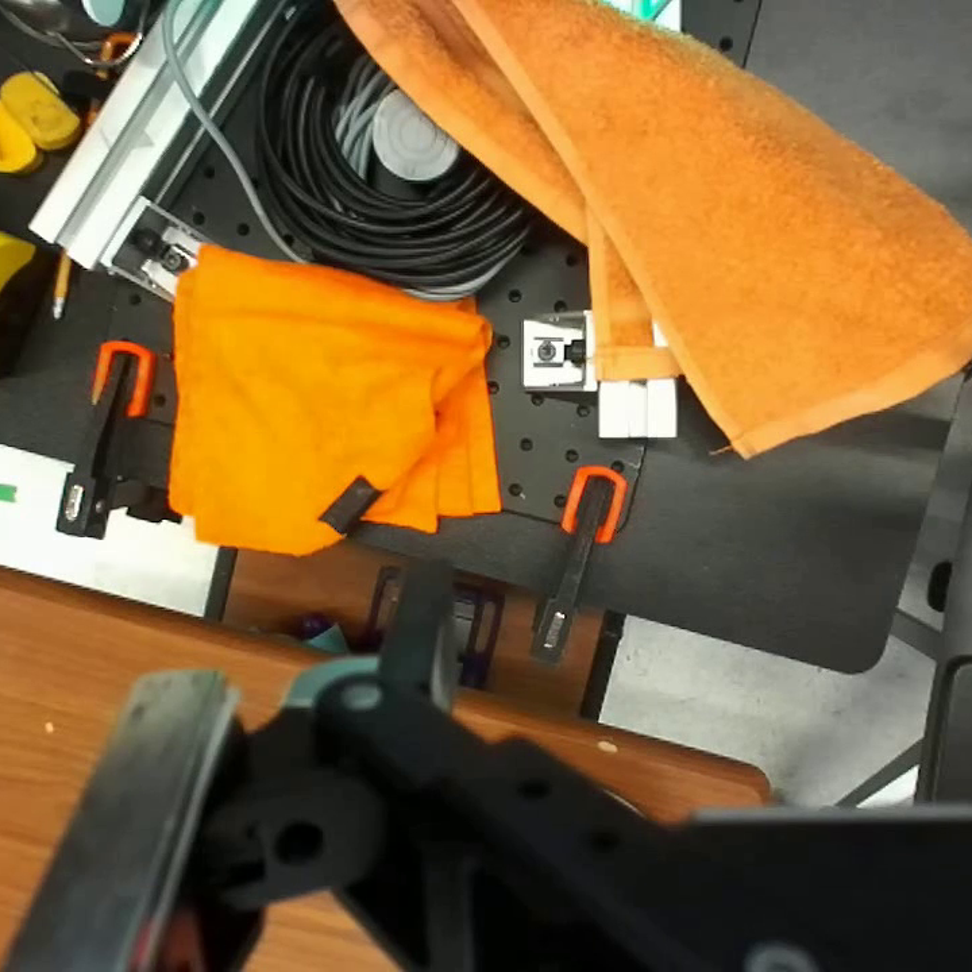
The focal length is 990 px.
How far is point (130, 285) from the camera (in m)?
0.547
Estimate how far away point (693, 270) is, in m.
0.442
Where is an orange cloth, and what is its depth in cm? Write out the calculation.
Location: (330, 366)
Endpoints: (179, 397), (489, 405)
Span in pixels = sqrt((489 - 179)^2 + (405 - 397)^2) = 310 px
Real span: about 16.5 cm
Depth = focal length * real span / span in pixels = 990 * 16.5 / 310 = 52.7 cm
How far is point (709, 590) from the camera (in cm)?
54.7
